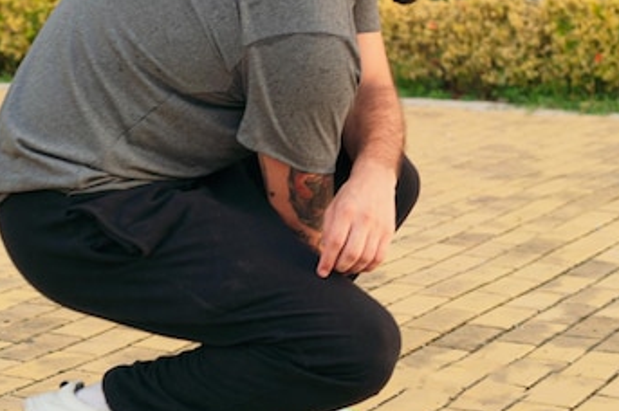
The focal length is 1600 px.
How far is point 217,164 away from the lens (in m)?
3.21

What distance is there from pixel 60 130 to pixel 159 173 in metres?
0.21

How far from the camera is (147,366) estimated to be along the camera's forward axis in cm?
325

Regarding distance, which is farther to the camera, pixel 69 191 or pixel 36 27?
pixel 36 27

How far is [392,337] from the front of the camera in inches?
126

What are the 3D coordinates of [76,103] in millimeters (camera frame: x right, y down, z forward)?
(-450, -197, 3073)

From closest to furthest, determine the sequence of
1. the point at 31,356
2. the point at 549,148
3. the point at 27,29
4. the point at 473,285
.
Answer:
1. the point at 31,356
2. the point at 473,285
3. the point at 549,148
4. the point at 27,29

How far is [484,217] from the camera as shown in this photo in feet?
22.2

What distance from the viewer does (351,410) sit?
3.83 meters

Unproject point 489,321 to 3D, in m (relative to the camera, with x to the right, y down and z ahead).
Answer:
(0.57, 0.37, 5.07)

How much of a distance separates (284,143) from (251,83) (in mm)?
129

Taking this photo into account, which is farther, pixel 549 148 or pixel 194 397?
pixel 549 148

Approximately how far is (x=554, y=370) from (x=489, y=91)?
6152mm

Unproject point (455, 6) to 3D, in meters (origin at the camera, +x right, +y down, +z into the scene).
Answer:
(0.93, -1.27, 10.17)

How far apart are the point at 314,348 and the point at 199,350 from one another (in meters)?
0.26

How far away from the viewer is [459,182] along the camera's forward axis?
7598 mm

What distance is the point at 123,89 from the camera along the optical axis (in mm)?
3048

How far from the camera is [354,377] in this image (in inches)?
124

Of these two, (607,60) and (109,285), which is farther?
(607,60)

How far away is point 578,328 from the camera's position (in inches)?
197

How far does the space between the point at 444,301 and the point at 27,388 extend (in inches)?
63.0

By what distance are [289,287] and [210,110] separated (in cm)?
37

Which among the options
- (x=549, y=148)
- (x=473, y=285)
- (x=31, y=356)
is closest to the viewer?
(x=31, y=356)
